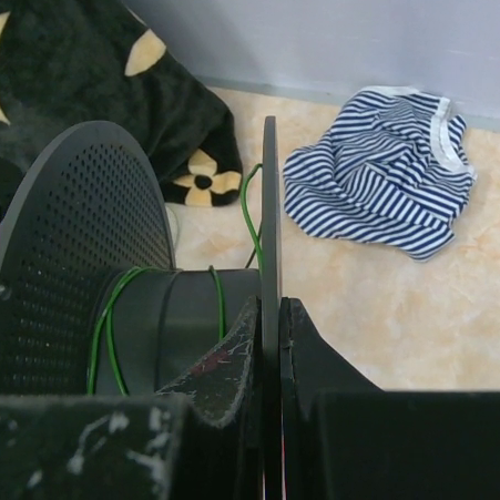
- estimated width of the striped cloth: 216 millimeters
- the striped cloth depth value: 571 millimeters
